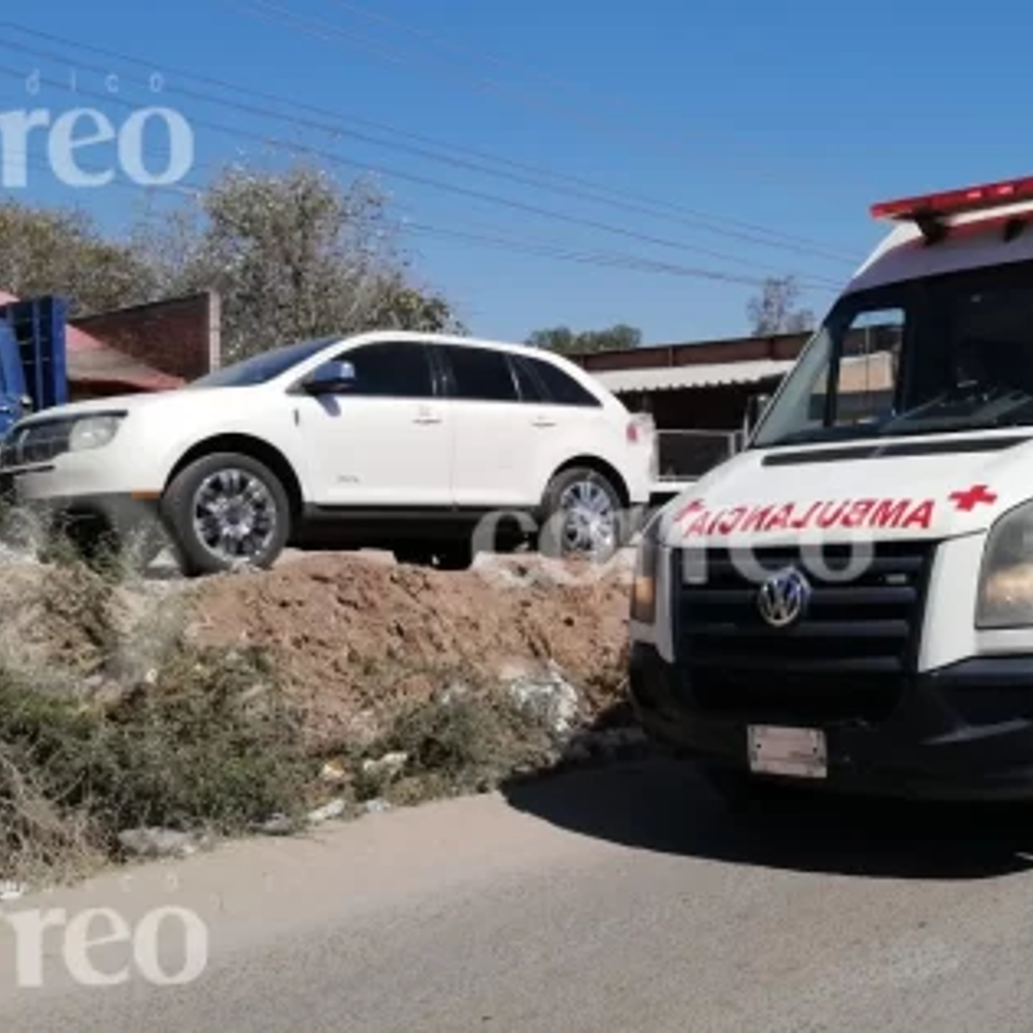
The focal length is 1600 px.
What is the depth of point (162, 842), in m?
6.160
